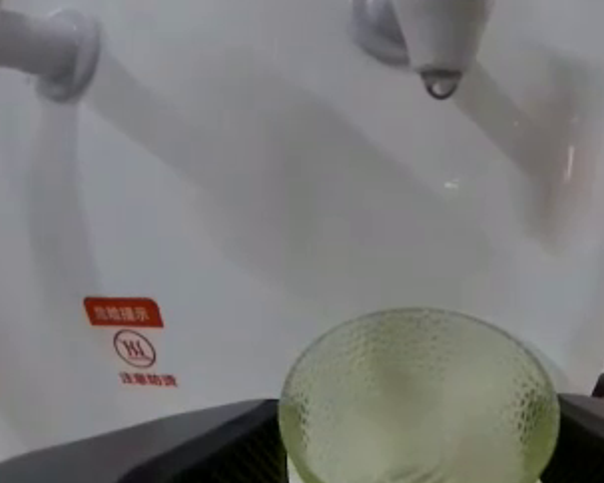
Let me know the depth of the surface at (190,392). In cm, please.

It's 12.8 centimeters away.

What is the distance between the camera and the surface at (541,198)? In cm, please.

I'd estimate 8.7 centimeters.

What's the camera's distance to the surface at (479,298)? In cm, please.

I'd say 10.4 centimeters.

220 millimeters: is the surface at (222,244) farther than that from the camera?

nope

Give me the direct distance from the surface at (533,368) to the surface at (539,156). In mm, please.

approx 76 millimeters

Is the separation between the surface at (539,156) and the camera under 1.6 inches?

nope

